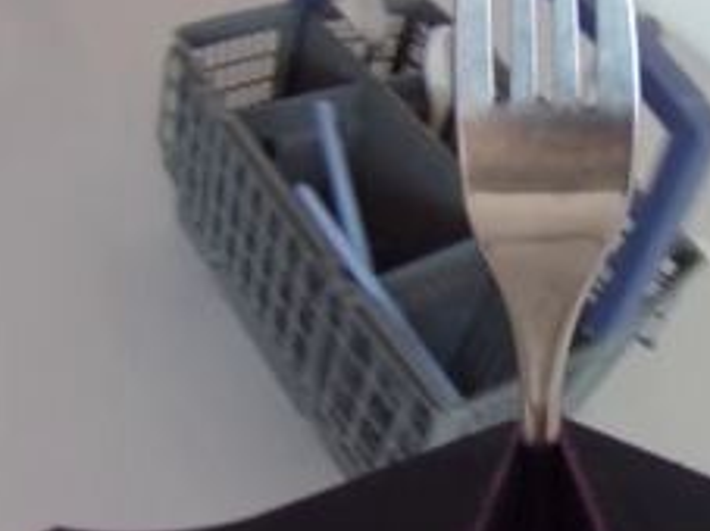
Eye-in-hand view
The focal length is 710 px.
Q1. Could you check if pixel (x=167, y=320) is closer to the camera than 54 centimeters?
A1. Yep.

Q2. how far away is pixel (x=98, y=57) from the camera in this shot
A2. The estimated depth of pixel (x=98, y=57) from the camera is 47.8 centimeters.

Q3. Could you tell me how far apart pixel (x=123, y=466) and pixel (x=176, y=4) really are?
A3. As the crow flies, pixel (x=123, y=466) to pixel (x=176, y=4) is 38.2 centimeters.

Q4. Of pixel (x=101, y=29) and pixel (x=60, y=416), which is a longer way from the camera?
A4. Seen from the camera, of pixel (x=101, y=29) and pixel (x=60, y=416) the further one is pixel (x=101, y=29).

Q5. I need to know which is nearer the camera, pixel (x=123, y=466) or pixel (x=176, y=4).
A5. Between pixel (x=123, y=466) and pixel (x=176, y=4), the one that comes first in depth is pixel (x=123, y=466).

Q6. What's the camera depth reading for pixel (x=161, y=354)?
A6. Judging by eye, pixel (x=161, y=354) is 34.0 centimeters from the camera.

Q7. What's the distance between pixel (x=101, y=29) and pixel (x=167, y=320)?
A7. As the crow flies, pixel (x=101, y=29) to pixel (x=167, y=320) is 27.0 centimeters.

